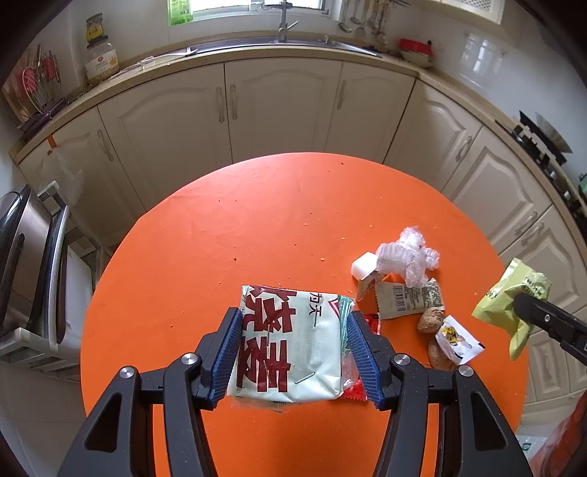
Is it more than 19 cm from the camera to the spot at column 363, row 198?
yes
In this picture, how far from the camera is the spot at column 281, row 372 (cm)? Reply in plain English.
Measured from the camera, the spot at column 281, row 372 is 10.5 cm away.
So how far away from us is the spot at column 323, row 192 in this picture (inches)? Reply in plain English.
In camera coordinates, the spot at column 323, row 192 has a depth of 11.6 in.
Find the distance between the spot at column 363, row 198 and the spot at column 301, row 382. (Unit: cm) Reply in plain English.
The segment joining the spot at column 363, row 198 and the spot at column 301, row 382 has a length of 25.5 cm.
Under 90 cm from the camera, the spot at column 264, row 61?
yes
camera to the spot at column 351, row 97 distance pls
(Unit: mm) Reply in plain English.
The spot at column 351, row 97 has a depth from the camera of 753 mm.
